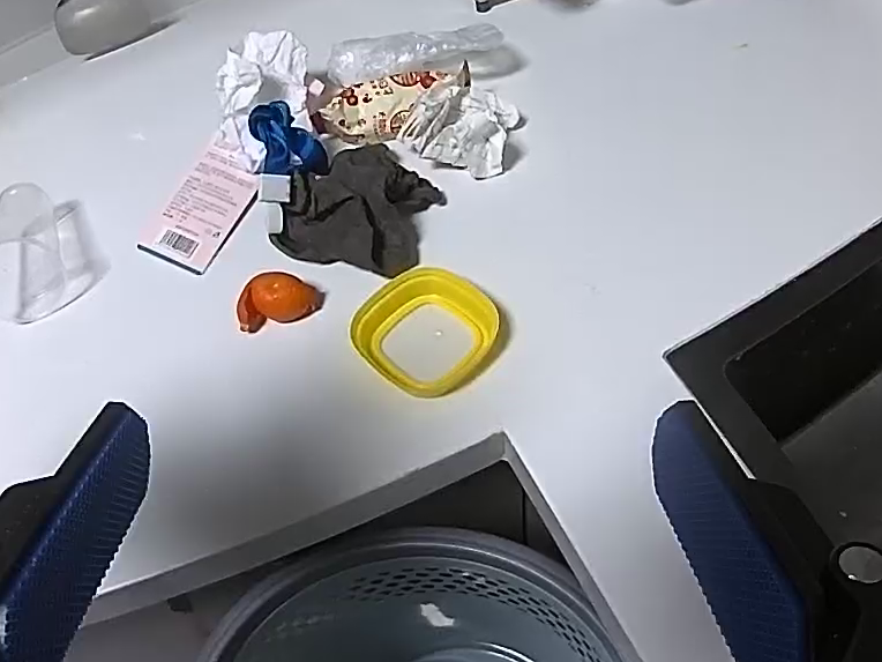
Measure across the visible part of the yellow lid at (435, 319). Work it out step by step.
Real span: about 7.0 cm
Endpoints: (385, 377), (469, 282)
Span in pixels = sqrt((469 - 385)^2 + (377 - 282)^2) = 127 px
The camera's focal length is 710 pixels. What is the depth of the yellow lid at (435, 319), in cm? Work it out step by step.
Distance = focal length * real span / span in pixels = 710 * 7.0 / 127 = 39.1 cm
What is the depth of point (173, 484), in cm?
35.0
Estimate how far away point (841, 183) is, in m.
0.415
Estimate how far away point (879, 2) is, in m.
0.556
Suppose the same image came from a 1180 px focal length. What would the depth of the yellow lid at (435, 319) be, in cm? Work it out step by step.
Distance = focal length * real span / span in pixels = 1180 * 7.0 / 127 = 65.0 cm
